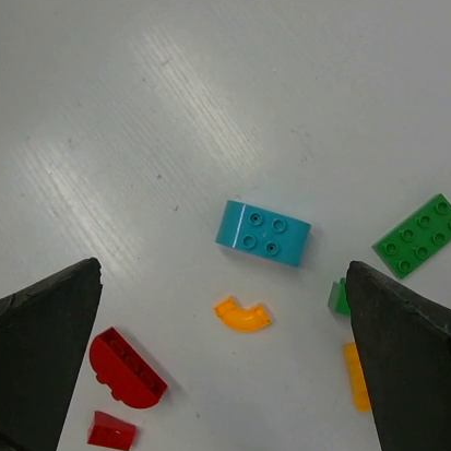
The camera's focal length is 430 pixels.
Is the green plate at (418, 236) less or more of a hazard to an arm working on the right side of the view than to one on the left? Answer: More
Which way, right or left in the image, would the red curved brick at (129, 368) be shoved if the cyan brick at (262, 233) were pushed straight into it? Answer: Left
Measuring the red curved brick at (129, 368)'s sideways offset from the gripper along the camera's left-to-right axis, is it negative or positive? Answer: Negative
